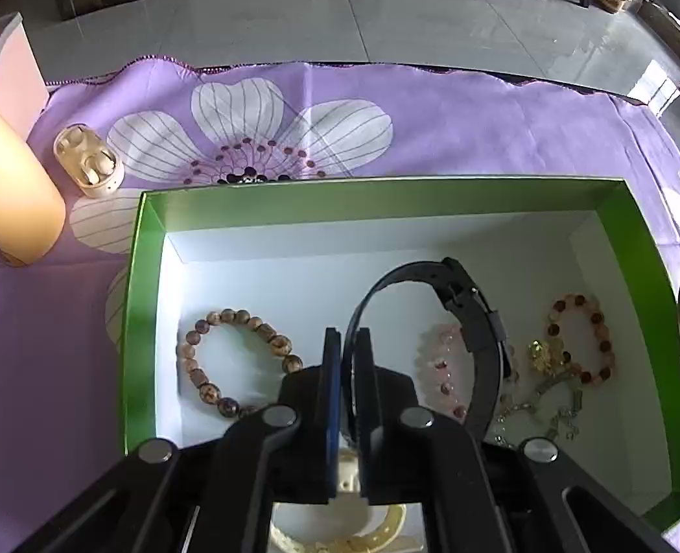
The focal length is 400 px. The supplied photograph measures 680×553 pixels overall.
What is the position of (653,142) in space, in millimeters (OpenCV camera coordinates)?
(370, -147, 341)

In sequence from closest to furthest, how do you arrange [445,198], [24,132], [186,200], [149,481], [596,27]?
1. [149,481]
2. [186,200]
3. [445,198]
4. [24,132]
5. [596,27]

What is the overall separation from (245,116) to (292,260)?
132 mm

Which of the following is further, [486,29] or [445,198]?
[486,29]

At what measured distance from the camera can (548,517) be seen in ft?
0.17

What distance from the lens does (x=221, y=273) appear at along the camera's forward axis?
22.7 centimetres

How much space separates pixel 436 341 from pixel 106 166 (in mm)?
244

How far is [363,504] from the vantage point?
0.593ft

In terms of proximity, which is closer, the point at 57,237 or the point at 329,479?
the point at 329,479

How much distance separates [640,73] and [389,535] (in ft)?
6.84

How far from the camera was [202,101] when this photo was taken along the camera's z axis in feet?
0.94

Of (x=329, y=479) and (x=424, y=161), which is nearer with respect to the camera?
(x=329, y=479)

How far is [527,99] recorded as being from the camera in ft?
1.09

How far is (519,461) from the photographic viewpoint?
0.07 meters

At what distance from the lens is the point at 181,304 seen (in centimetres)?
21.4

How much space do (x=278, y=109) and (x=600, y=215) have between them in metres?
0.25

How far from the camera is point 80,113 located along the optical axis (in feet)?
0.86

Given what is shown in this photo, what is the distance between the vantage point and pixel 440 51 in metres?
1.08

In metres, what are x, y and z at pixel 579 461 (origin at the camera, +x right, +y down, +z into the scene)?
(0.148, 0.120, 0.197)

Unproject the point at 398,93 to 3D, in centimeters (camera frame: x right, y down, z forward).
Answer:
(5.0, -15.5, 31.2)

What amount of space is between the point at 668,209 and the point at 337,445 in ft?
1.35

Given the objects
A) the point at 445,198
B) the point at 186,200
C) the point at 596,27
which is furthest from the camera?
the point at 596,27

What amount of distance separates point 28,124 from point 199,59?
87.5 cm
